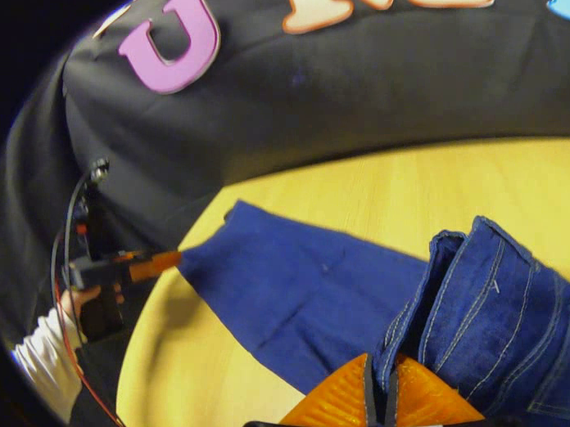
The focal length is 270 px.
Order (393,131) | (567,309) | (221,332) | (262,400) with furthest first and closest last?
(393,131), (221,332), (262,400), (567,309)

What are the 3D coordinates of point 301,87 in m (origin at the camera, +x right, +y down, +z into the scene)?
(0.010, -0.272, 0.451)

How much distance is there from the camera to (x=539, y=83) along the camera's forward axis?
0.25 meters

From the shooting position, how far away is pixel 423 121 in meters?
0.42

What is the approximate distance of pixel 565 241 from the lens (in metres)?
0.17

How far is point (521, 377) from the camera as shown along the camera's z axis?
0.09 m

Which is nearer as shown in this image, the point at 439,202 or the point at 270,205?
the point at 439,202

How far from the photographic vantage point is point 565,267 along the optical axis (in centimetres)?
15.0

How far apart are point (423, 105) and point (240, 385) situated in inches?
22.19

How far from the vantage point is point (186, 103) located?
52.0 centimetres

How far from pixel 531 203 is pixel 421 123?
0.890ft

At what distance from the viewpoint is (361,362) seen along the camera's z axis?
0.357 ft

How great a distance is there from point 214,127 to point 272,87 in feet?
0.55

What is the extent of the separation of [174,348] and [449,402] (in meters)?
0.39

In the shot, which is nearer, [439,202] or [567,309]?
[567,309]

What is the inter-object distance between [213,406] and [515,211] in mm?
478

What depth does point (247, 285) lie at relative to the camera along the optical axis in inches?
13.50

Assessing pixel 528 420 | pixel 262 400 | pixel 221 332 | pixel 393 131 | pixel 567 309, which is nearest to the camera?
pixel 528 420

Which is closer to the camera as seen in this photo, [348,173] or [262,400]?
[262,400]

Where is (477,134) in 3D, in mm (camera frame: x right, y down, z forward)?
(356, -196, 393)

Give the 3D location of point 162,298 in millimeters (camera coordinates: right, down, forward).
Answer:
(-250, 164, 444)

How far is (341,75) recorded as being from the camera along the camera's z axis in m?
0.41

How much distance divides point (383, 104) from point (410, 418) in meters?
0.51
